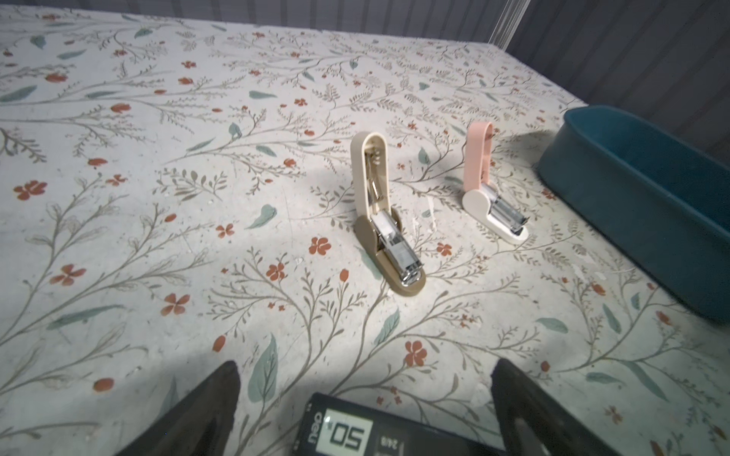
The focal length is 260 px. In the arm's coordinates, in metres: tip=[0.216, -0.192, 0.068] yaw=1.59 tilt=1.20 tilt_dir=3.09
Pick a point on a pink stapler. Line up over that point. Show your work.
Pink stapler: pixel (483, 201)
Spot straight below the gripper: (343, 405)
Gap right in the picture ≈ 0.120 m
Gap up in the picture ≈ 0.149 m
Picture right, in the arm's axes = (cos(yaw), sin(yaw)) = (cos(1.59), sin(1.59)) = (-0.019, 1.000)
Picture up, in the arm's axes = (-sin(yaw), cos(yaw)) = (-1.000, -0.019)
Move = gap right × picture right + gap up × picture up = 0.120 × (-0.019, 1.000) + 0.149 × (-1.000, -0.019) = (-0.151, 0.117) m
Target = tip + move = (0.216, -0.192) + (-0.151, 0.117) = (0.065, -0.075) m
Length of the move = √((-0.151)² + 0.117²) = 0.191 m
Already lined up (within 0.02 m)? 0.191 ≥ 0.02, so no
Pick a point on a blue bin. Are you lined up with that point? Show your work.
Blue bin: pixel (647, 189)
Spot straight below the gripper: (343, 405)
Gap right in the picture ≈ 0.256 m
Gap up in the picture ≈ 0.148 m
Picture right, in the arm's axes = (cos(yaw), sin(yaw)) = (cos(1.59), sin(1.59)) = (-0.019, 1.000)
Picture up, in the arm's axes = (-sin(yaw), cos(yaw)) = (-1.000, -0.019)
Move = gap right × picture right + gap up × picture up = 0.256 × (-0.019, 1.000) + 0.148 × (-1.000, -0.019) = (-0.153, 0.253) m
Target = tip + move = (0.216, -0.192) + (-0.153, 0.253) = (0.063, 0.061) m
Length of the move = √((-0.153)² + 0.253²) = 0.296 m
Lined up (within 0.02 m)? 0.296 ≥ 0.02, so no
